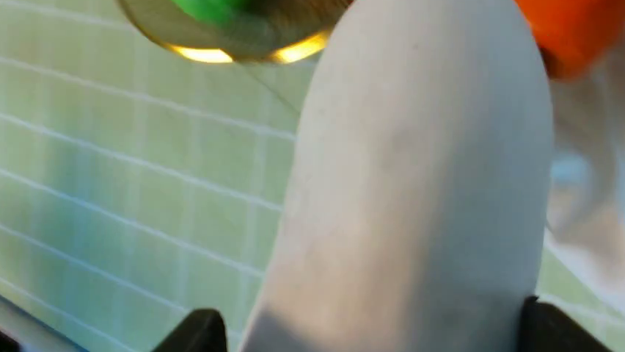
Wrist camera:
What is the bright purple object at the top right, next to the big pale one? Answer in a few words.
It's orange, not purple; too blurry to identify.

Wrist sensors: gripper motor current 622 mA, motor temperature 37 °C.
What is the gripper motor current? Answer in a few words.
622 mA

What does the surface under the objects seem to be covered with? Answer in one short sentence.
It seems to be covered with woven fabric, like a tablecloth.

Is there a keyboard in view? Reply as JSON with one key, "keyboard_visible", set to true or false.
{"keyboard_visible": false}

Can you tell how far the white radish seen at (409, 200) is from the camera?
about 0.102 m

